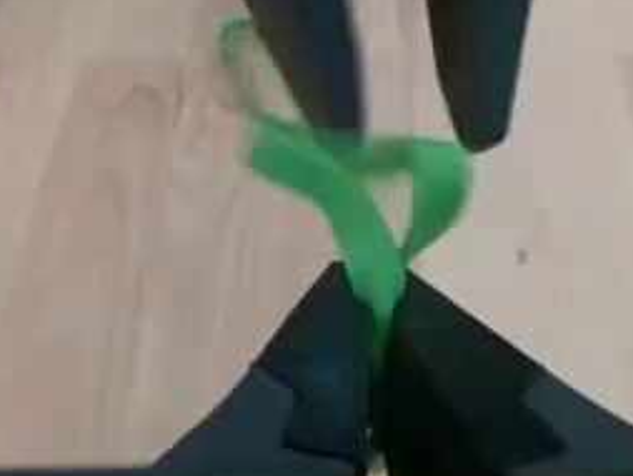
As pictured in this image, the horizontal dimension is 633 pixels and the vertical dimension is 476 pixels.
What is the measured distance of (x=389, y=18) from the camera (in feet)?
1.22

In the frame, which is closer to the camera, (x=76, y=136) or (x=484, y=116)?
(x=484, y=116)

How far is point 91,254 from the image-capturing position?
287mm

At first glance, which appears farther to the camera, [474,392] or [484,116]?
[484,116]

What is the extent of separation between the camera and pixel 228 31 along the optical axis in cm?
36.3

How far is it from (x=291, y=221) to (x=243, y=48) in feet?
0.33

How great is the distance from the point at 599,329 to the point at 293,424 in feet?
0.76

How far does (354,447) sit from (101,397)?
0.21m

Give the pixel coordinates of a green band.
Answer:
[354, 184]

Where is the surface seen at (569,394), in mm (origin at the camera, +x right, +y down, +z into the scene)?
(22, 14, 74)

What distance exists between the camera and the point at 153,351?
10.43 inches

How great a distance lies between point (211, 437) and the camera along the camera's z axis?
65mm

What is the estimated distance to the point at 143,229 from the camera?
295 mm

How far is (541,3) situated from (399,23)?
72mm

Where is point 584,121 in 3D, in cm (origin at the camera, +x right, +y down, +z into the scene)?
(11.1, -4.9, 33.7)

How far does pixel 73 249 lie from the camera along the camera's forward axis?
0.29 meters

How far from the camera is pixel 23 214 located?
0.30 m
